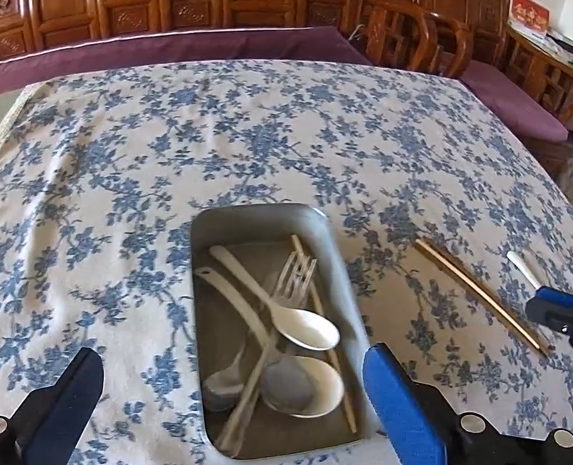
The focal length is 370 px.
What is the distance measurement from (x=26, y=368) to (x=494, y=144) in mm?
776

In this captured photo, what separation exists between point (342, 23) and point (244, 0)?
375mm

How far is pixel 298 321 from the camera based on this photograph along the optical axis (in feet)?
0.934

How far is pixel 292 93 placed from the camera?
0.594 meters

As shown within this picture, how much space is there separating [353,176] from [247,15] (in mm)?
1012

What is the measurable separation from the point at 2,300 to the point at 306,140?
0.426m

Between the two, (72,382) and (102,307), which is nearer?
(72,382)

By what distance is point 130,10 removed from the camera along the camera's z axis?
1.030 meters

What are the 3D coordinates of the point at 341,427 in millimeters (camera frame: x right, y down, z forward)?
(48, 152, 256)

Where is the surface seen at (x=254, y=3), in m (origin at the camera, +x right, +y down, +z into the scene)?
(-0.087, -0.826, 1.127)

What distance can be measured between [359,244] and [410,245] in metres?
0.063

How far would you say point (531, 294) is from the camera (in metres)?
0.377

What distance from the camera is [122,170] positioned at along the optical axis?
0.413 meters

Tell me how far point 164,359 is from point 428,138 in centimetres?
51.5

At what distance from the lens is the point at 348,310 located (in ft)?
0.923

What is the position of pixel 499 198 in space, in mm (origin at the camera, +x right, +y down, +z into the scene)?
(327, -54, 488)

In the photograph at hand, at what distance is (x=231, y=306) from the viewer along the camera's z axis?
0.313 m

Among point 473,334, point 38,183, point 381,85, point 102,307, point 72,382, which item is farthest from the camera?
point 381,85

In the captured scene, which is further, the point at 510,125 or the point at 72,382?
the point at 510,125

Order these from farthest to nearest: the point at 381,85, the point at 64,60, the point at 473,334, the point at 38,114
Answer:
the point at 64,60, the point at 381,85, the point at 38,114, the point at 473,334

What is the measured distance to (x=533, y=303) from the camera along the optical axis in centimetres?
22.4

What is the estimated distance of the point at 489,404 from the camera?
0.279 meters
